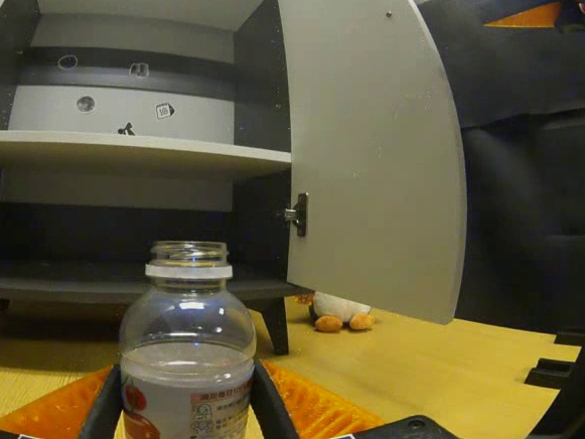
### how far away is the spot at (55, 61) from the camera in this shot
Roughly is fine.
448 mm.

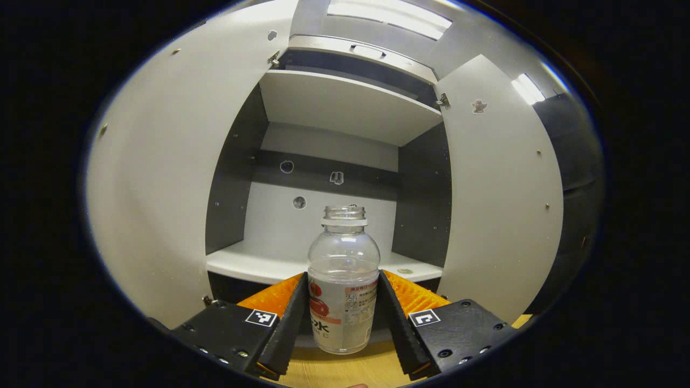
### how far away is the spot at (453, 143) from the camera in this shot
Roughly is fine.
329 mm.

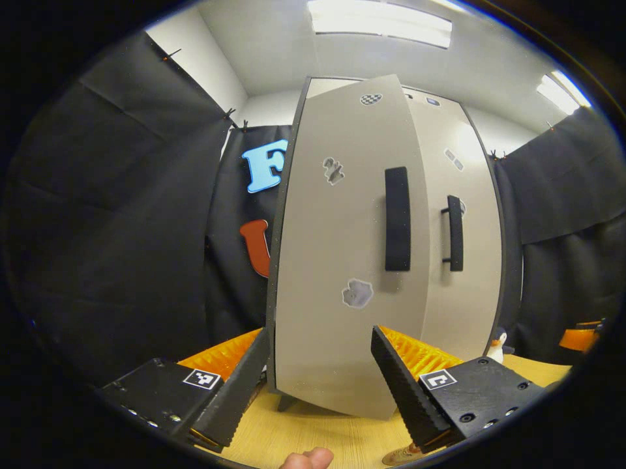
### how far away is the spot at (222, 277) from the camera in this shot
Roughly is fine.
789 mm.

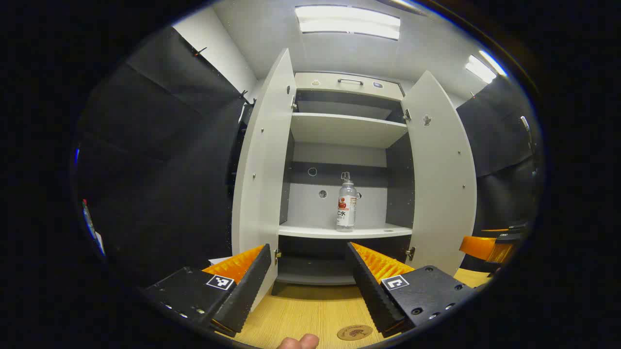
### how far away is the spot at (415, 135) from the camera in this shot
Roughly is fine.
450 mm.

